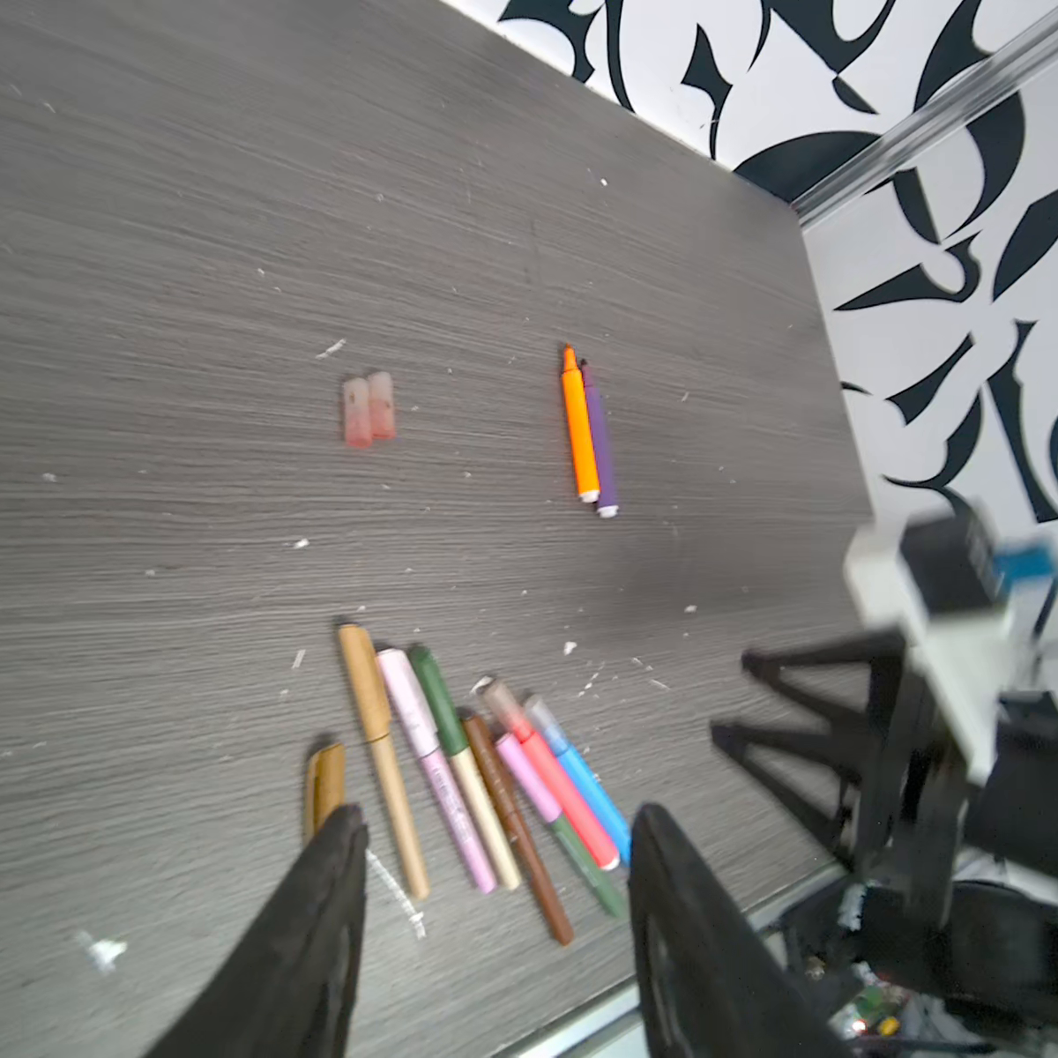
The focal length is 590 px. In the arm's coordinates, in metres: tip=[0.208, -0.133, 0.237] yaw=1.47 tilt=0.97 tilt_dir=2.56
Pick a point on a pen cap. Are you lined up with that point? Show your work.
Pen cap: at (451, 736)
Going straight down, the gripper lands at: (209, 778)
Offset right in the picture ≈ 0.122 m
Offset up in the picture ≈ 0.016 m
Picture right, in the arm's axes = (cos(yaw), sin(yaw)) = (cos(1.47), sin(1.47)) = (0.101, 0.995)
Picture up, in the arm's axes = (-sin(yaw), cos(yaw)) = (-0.995, 0.101)
Move = offset right × picture right + offset up × picture up = 0.122 × (0.101, 0.995) + 0.016 × (-0.995, 0.101) = (-0.004, 0.123) m
Goal = tip + move = (0.208, -0.133) + (-0.004, 0.123) = (0.204, -0.010) m
Distance to move = √((-0.004)² + 0.123²) = 0.123 m
Lined up (within 0.02 m)? 0.123 ≥ 0.02, so no
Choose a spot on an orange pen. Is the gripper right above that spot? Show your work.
Orange pen: at (569, 372)
Going straight down, the gripper lands at: (209, 778)
Offset right in the picture ≈ 0.219 m
Offset up in the picture ≈ 0.267 m
Picture right, in the arm's axes = (cos(yaw), sin(yaw)) = (cos(1.47), sin(1.47)) = (0.101, 0.995)
Picture up, in the arm's axes = (-sin(yaw), cos(yaw)) = (-0.995, 0.101)
Move = offset right × picture right + offset up × picture up = 0.219 × (0.101, 0.995) + 0.267 × (-0.995, 0.101) = (-0.244, 0.245) m
Goal = tip + move = (0.208, -0.133) + (-0.244, 0.245) = (-0.036, 0.112) m
Distance to move = √((-0.244)² + 0.245²) = 0.346 m
Lined up (within 0.02 m)? 0.346 ≥ 0.02, so no
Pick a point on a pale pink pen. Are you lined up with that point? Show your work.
Pale pink pen: at (393, 663)
Going straight down, the gripper lands at: (209, 778)
Offset right in the picture ≈ 0.084 m
Offset up in the picture ≈ 0.052 m
Picture right, in the arm's axes = (cos(yaw), sin(yaw)) = (cos(1.47), sin(1.47)) = (0.101, 0.995)
Picture up, in the arm's axes = (-sin(yaw), cos(yaw)) = (-0.995, 0.101)
Move = offset right × picture right + offset up × picture up = 0.084 × (0.101, 0.995) + 0.052 × (-0.995, 0.101) = (-0.043, 0.089) m
Goal = tip + move = (0.208, -0.133) + (-0.043, 0.089) = (0.165, -0.044) m
Distance to move = √((-0.043)² + 0.089²) = 0.099 m
Lined up (within 0.02 m)? 0.099 ≥ 0.02, so no
